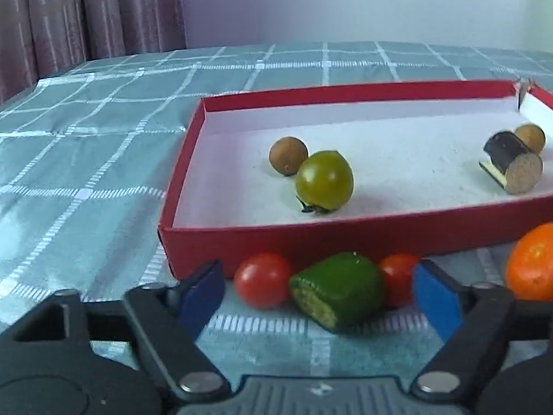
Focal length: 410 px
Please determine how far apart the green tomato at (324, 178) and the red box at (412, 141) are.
123 mm.
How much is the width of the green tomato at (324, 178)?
34 mm.
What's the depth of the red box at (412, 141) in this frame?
326 mm.
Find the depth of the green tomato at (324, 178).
230 mm.
